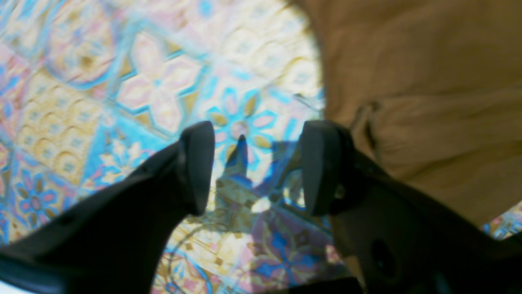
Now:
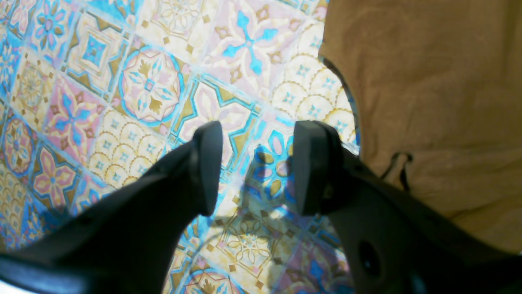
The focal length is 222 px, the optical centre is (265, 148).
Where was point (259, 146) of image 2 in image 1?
[211, 107]
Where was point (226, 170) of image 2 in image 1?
[174, 139]
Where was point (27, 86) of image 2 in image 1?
out of view
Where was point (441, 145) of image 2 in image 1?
[410, 95]
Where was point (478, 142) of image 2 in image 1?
[449, 89]
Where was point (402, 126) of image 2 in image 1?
[368, 76]
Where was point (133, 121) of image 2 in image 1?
[59, 85]
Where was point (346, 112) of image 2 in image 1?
[307, 62]
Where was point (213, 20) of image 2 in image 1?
out of view
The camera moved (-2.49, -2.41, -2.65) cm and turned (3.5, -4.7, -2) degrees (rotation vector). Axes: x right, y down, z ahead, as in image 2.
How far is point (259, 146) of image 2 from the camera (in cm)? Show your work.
In image 1: (211, 107)
Lens distortion: small
With the camera's turn undone = (211, 107) rotated by (-3.5, 4.7, 2) degrees = (232, 120)
Disparity in x = 232 − 259 = -27 px
Pixels from centre = 232 − 265 = -33 px
Depth = (focal length × move right − pixels from centre × move ahead) / disparity = (222 × (-2.49) − (-33) × (-2.65)) / (-27) = (-552.78 − 87.45) / (-27) = -640.23 / (-27) = 23.7 cm
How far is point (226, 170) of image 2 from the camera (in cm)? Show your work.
In image 1: (174, 139)
Lens distortion: small
With the camera's turn undone = (174, 139) rotated by (-3.5, 4.7, 2) degrees = (195, 150)
Disparity in x = 195 − 226 = -31 px
Pixels from centre = 195 − 265 = -70 px
Depth = (focal length × move right − pixels from centre × move ahead) / disparity = (222 × (-2.49) − (-70) × (-2.65)) / (-31) = (-552.78 − 185.5) / (-31) = -738.28 / (-31) = 23.8 cm
